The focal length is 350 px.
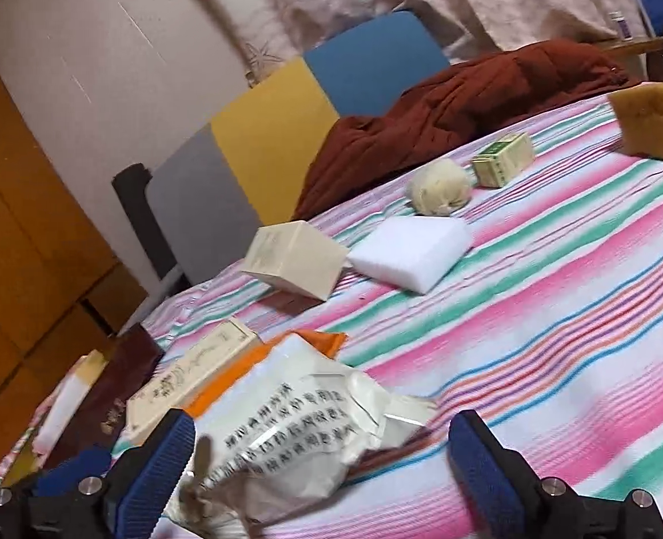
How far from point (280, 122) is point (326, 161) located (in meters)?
0.560

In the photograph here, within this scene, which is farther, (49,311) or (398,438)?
(49,311)

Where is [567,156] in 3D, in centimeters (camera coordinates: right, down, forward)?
(22.8, -11.7, 27.4)

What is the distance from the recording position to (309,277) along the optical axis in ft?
0.924

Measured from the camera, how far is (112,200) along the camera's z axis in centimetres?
140.6

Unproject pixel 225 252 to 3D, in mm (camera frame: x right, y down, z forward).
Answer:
(-353, -60, 1144)

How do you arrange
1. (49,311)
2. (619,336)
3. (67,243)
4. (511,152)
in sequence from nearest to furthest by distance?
(619,336) < (511,152) < (49,311) < (67,243)

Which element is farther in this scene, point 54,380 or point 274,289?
point 54,380

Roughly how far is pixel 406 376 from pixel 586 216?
0.542ft

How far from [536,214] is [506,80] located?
0.320m

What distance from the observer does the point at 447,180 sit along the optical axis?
0.958 ft

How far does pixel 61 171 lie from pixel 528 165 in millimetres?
1897

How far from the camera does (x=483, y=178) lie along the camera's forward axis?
1.016ft

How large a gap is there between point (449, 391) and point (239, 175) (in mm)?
1039

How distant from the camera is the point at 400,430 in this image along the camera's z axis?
4.49 inches

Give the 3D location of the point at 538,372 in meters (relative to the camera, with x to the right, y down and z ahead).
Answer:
(0.087, 0.040, 0.123)

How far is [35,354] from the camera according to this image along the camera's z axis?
90.8cm

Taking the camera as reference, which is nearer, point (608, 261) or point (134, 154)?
point (608, 261)

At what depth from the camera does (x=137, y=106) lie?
120.9 cm

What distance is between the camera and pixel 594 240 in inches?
6.59

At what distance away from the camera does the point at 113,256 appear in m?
1.508

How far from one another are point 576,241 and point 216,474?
224mm

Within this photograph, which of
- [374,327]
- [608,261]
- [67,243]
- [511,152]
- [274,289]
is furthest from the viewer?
[67,243]
